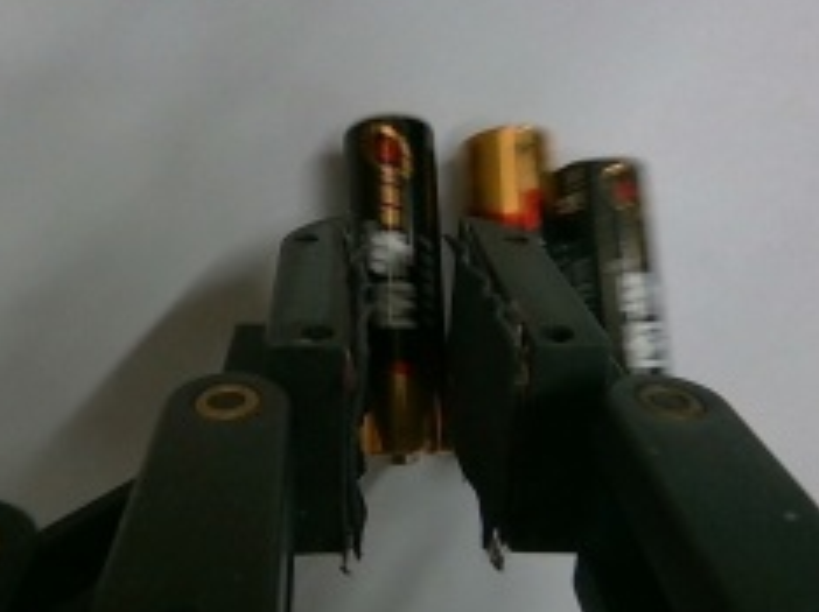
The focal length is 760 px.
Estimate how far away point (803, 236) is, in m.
0.13
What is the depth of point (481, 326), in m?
0.08
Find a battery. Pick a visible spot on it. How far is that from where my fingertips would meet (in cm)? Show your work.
Where the fingertips would meet: at (397, 309), depth ≈ 11.4 cm
Battery: at (386, 145), depth ≈ 9.7 cm
Forward = object depth - fingertip depth = 9.7 - 11.4 = -1.7 cm
Right of the fingertips ≈ -0.3 cm
Down from the fingertips ≈ -2.2 cm
Straight-line distance = √(forward² + right² + down²) = √((-1.7)² + (-0.3)² + (-2.2)²) = 2.8 cm
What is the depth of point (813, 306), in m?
0.12
